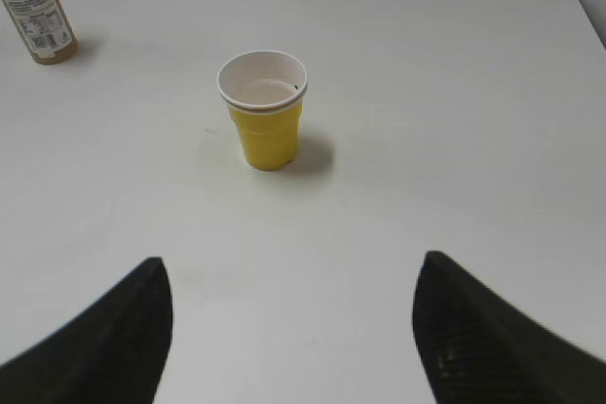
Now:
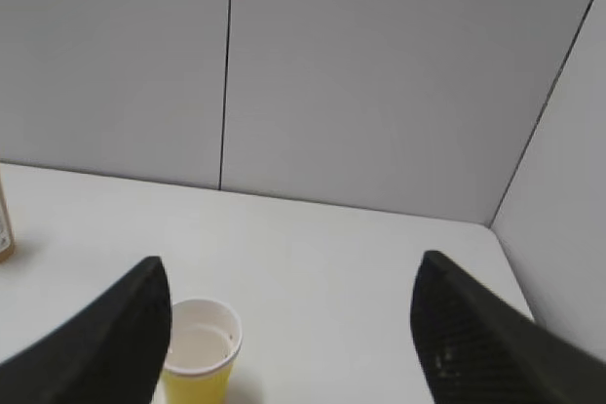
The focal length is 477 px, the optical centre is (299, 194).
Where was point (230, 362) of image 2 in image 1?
[297, 101]
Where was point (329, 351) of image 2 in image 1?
[393, 108]
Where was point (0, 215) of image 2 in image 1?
[55, 7]
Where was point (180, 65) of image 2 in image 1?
out of view
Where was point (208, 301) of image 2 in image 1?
[268, 52]
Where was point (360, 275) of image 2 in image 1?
[422, 39]
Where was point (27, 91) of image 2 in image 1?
out of view
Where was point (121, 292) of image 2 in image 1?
on the gripper
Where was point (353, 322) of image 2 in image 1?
[415, 81]
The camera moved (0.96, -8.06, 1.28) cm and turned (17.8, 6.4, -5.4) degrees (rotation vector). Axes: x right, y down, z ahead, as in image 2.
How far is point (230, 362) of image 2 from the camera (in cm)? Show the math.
Same point in image 1: (297, 101)
Lens distortion: small
Without the rotation = (297, 101) rotated by (-17.8, -6.4, 5.4) degrees = (245, 248)
Shift in y = 248 − 362 = -114 px
Pixels from centre = 248 − 194 = 54 px
Depth = (focal length × move down − pixels from centre × move ahead) / shift = (477 × (-8.06) − 54 × 1.28) / (-114) = (-3844.62 − 69.12) / (-114) = -3913.74 / (-114) = 34.3 cm
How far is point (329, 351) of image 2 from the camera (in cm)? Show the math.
Same point in image 1: (393, 108)
Lens distortion: small
Without the rotation = (393, 108) rotated by (-17.8, -6.4, 5.4) degrees = (339, 264)
Shift in y = 264 − 351 = -87 px
Pixels from centre = 264 − 194 = 70 px
Depth = (focal length × move down − pixels from centre × move ahead) / shift = (477 × (-8.06) − 70 × 1.28) / (-87) = (-3844.62 − 89.6) / (-87) = -3934.22 / (-87) = 45.2 cm
